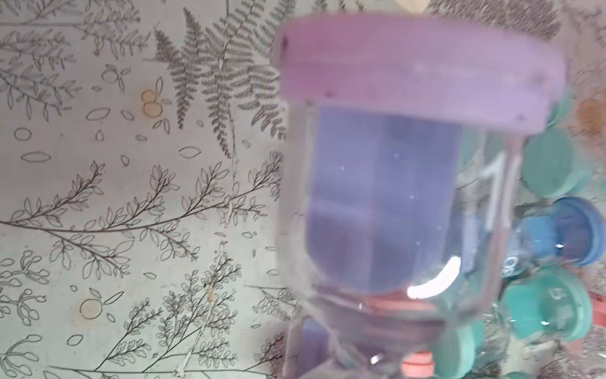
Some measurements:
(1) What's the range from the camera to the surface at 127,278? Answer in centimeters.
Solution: 21.4
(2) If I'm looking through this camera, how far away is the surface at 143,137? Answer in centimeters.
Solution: 22.0
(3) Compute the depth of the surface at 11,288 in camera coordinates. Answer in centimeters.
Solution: 20.2
